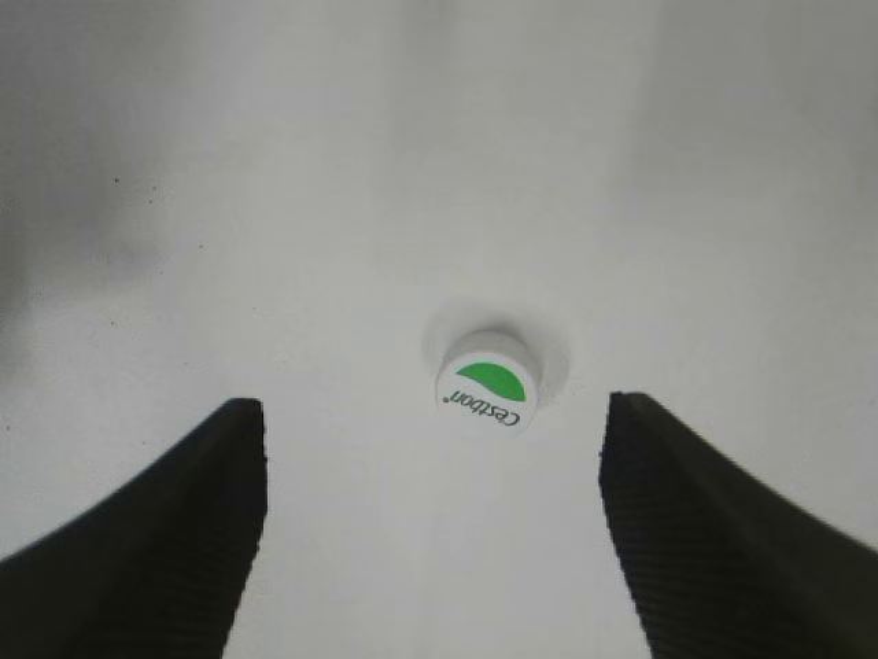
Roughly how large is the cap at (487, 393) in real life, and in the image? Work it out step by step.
Physical span ≈ 3.1 cm
Opposite edges: (487, 331), (487, 434)
Span in pixels = 434 - 331 = 103 px
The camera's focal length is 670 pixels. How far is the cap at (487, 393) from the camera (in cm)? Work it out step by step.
Distance = focal length · physical span / span in pixels = 670 · 3.1 / 103 = 20.2 cm
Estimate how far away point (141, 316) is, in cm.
21.1
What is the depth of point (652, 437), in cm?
9.9
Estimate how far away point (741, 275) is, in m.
0.170
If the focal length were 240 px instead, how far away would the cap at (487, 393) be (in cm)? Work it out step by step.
Distance = focal length · physical span / span in pixels = 240 · 3.1 / 103 = 7.2 cm
